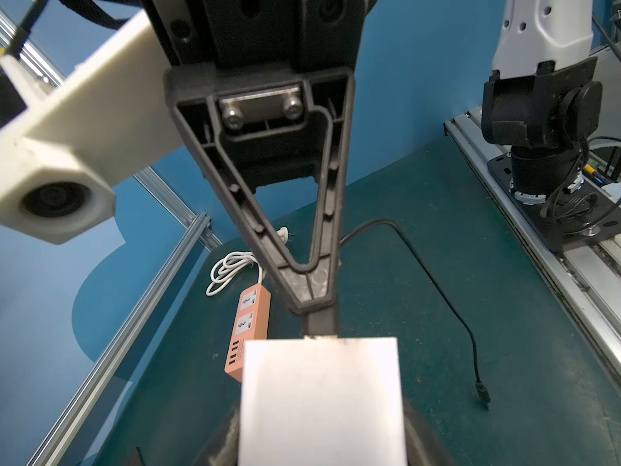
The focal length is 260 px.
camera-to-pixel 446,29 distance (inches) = 18
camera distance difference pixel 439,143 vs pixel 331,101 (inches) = 17
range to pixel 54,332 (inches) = 18
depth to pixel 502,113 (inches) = 11
